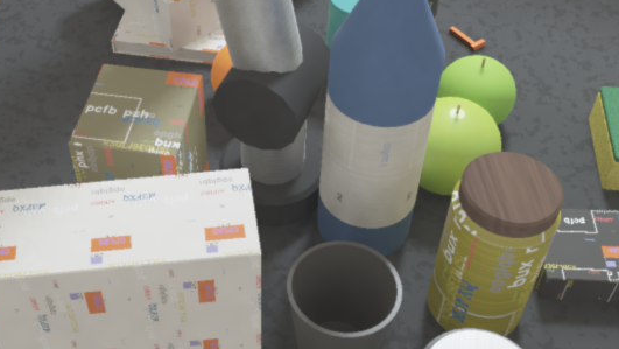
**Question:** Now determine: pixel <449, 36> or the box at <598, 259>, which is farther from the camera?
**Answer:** pixel <449, 36>

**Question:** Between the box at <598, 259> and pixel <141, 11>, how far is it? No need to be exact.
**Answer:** 47 centimetres

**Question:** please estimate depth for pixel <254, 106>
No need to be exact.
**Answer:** 62 centimetres

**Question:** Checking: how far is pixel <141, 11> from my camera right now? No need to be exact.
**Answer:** 83 centimetres

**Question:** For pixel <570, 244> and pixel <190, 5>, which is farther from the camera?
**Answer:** pixel <190, 5>

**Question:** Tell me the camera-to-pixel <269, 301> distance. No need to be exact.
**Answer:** 66 centimetres

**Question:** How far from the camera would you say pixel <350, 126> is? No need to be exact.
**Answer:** 59 centimetres

